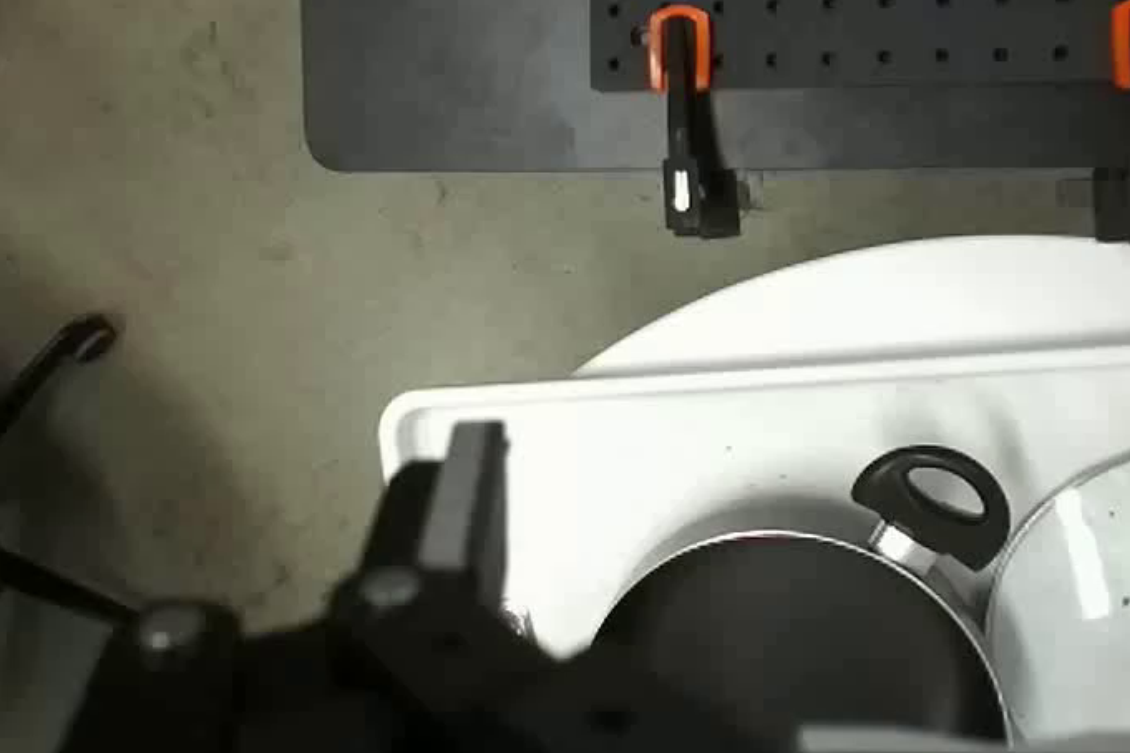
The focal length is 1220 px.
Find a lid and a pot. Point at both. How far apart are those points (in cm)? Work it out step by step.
Lid: at (1109, 669), depth ≈ 75.1 cm
Pot: at (798, 611), depth ≈ 79.5 cm
Difference across the image ≈ 18.6 cm
Depth difference = 79.5 − 75.1 = 4.4 cm
Total distance = √(difference across the image² + depth difference²) = √(18.6² + 4.4²) = 19.1 cm
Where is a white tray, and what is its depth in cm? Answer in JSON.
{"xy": [644, 453], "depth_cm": 80.1}
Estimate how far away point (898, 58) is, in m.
0.592
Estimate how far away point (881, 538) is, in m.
0.719
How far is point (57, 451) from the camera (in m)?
2.004
